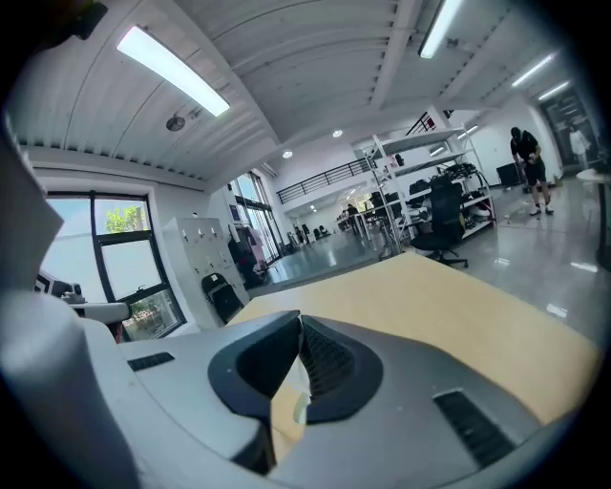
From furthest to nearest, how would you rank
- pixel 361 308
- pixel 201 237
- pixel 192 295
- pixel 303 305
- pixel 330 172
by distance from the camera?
pixel 330 172
pixel 201 237
pixel 192 295
pixel 303 305
pixel 361 308

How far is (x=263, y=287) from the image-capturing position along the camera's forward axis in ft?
8.703

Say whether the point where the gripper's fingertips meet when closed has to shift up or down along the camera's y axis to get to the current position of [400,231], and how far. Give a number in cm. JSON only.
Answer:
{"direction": "up", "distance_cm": 24.6}

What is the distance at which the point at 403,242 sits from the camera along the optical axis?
7.115ft

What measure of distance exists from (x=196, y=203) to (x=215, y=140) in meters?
1.275

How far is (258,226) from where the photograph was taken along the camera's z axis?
14.282 ft

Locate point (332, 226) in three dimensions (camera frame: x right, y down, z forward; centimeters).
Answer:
(103.0, -55.3, 481.4)

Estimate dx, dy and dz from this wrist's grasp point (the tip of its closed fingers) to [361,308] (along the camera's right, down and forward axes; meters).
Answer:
(0.200, 0.162, 0.322)

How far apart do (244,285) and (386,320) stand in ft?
10.337

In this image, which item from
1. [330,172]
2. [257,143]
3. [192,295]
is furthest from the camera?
[330,172]

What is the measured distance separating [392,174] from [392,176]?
2.6 cm

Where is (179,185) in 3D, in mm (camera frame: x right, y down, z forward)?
(-2154, -1011, 1991)

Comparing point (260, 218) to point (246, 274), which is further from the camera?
point (260, 218)

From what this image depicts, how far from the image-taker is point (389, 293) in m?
0.441

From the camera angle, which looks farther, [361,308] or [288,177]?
[288,177]

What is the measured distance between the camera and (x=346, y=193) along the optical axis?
4596mm

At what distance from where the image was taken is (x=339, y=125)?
2.026 meters

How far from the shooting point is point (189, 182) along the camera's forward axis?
2.206m

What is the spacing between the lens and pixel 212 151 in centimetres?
189.2

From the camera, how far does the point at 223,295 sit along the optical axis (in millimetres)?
1770

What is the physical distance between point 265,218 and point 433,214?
424.1 cm

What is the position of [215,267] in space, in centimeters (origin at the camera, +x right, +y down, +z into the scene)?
(-127.8, 36.4, 191.9)

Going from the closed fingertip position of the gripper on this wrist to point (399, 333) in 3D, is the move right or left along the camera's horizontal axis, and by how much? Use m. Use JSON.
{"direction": "right", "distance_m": 0.236}

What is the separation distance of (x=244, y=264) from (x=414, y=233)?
10.207ft

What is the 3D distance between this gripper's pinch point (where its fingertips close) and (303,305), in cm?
54.3

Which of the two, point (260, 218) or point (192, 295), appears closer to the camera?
point (192, 295)

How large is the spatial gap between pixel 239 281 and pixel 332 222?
3519 mm
